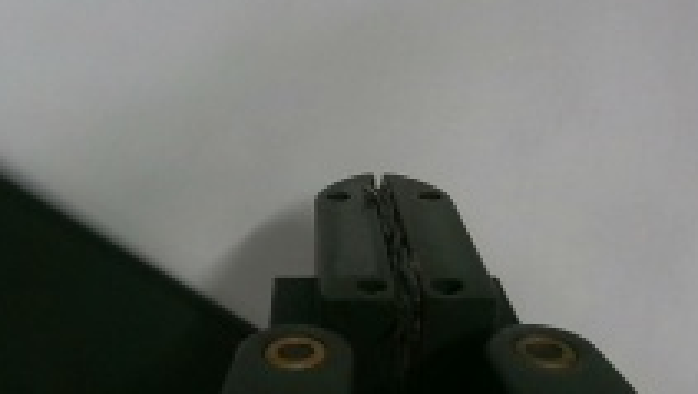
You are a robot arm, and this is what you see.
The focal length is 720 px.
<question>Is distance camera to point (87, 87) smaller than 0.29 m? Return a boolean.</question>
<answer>true</answer>
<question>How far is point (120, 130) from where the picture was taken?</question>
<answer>0.117 m</answer>
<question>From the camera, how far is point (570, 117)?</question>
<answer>0.130 m</answer>
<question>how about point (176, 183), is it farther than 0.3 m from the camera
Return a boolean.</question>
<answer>false</answer>
